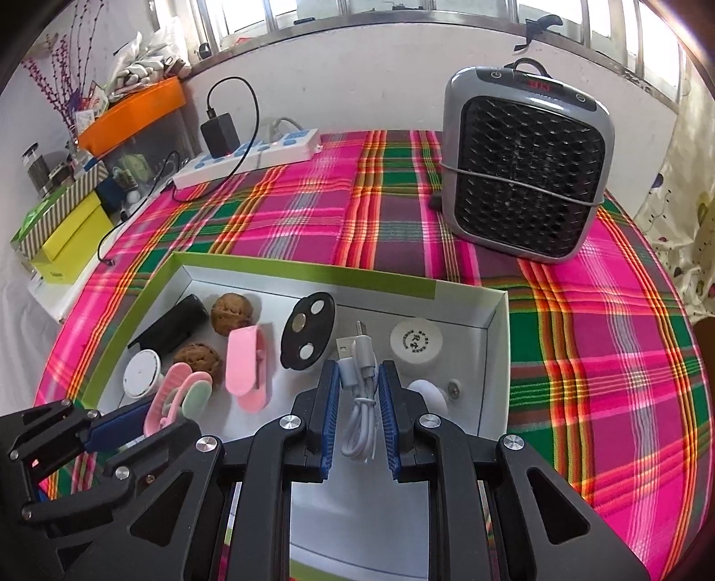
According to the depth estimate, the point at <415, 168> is 28.7 centimetres from the camera.
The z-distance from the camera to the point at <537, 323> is 14.7 centimetres.
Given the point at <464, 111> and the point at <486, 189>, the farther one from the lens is the point at <486, 189>.
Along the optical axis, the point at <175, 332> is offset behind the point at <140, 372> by 3.3 centimetres.
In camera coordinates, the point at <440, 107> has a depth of 36.5 centimetres.
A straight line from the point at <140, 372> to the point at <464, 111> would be 24.5 centimetres long.
